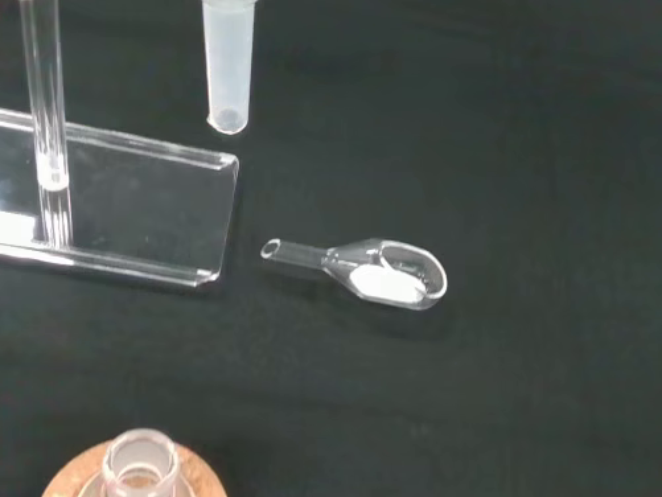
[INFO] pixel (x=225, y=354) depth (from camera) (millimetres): 417
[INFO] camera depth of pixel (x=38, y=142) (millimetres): 428
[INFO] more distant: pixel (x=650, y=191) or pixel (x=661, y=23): pixel (x=661, y=23)
